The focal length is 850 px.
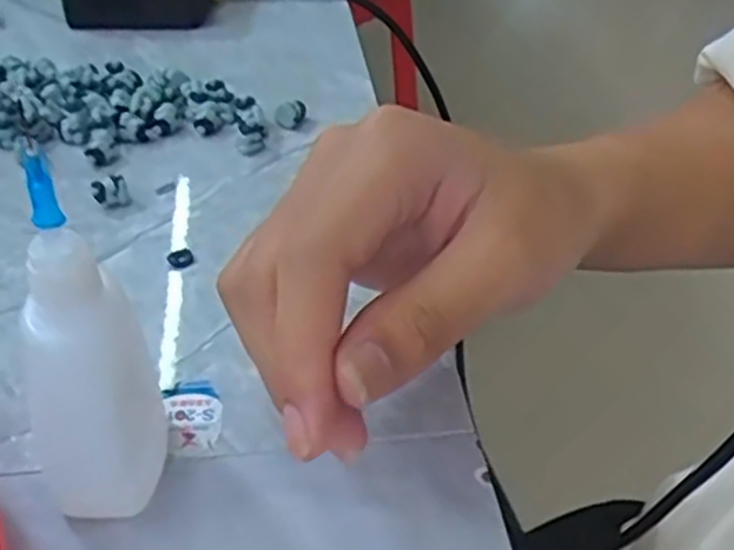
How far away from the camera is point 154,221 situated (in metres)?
0.332

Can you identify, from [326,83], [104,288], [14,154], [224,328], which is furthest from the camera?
[326,83]

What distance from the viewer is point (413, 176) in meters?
0.201

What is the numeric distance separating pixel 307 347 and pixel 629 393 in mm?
329

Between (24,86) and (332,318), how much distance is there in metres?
0.281

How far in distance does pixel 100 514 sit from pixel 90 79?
24.5 cm

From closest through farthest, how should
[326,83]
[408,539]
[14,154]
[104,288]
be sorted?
1. [104,288]
2. [408,539]
3. [14,154]
4. [326,83]

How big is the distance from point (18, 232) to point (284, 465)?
157 millimetres

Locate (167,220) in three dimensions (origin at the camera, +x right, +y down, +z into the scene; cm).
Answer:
(-7.9, -2.2, 33.5)

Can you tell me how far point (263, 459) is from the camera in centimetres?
24.5

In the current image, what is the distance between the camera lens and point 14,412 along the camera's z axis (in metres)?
0.258

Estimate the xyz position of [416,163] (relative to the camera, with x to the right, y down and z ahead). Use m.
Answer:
(0.012, -0.026, 0.201)

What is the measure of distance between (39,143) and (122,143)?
0.036 meters

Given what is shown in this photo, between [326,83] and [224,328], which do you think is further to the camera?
[326,83]

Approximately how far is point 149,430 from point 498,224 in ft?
0.398

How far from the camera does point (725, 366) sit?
0.469 m

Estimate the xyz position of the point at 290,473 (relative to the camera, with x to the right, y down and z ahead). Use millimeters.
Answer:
(-22, 56, 241)

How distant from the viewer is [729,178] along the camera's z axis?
0.312 metres

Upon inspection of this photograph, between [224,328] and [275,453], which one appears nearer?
[275,453]

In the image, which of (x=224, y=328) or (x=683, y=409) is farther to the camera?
(x=683, y=409)

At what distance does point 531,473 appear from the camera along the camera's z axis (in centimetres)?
46.7

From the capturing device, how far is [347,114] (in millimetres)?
412

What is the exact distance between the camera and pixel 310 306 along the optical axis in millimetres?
187
